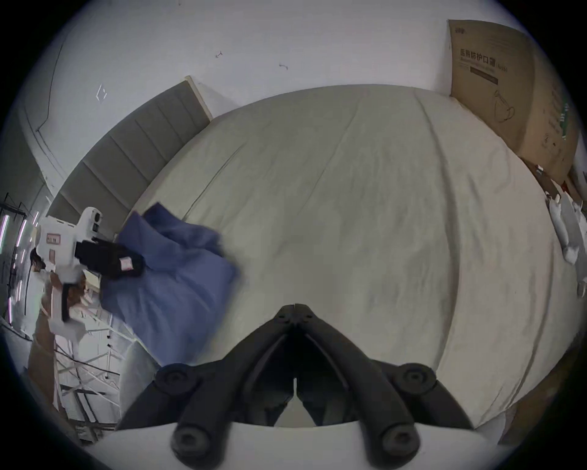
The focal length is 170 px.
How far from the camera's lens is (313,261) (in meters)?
0.205

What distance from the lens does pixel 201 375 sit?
43 millimetres

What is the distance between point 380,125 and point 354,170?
200mm

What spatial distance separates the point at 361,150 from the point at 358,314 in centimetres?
28.6

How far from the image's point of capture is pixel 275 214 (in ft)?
0.858

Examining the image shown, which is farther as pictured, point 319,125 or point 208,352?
point 319,125

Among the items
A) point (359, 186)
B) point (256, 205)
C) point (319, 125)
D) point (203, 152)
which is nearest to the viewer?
point (359, 186)

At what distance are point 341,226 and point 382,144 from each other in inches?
8.66

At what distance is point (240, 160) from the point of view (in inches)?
15.49

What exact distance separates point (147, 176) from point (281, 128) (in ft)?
2.245

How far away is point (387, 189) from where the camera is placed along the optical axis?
0.230 meters

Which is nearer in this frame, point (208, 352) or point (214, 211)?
point (208, 352)

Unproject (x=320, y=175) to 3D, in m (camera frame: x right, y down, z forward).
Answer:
(0.047, -0.102, 0.282)

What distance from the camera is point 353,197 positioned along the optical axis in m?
0.239

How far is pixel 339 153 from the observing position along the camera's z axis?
303 mm

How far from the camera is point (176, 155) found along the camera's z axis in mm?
691

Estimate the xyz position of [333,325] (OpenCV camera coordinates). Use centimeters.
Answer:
(4.2, 9.3, 16.1)

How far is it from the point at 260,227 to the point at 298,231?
6.2 centimetres

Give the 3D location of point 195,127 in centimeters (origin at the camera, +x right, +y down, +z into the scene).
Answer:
(-59.9, -66.2, 81.9)

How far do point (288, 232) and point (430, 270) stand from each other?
0.189 m

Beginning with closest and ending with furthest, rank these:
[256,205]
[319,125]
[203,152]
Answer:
[256,205] < [319,125] < [203,152]

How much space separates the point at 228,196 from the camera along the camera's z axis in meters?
0.323

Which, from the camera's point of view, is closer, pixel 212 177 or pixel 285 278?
pixel 285 278
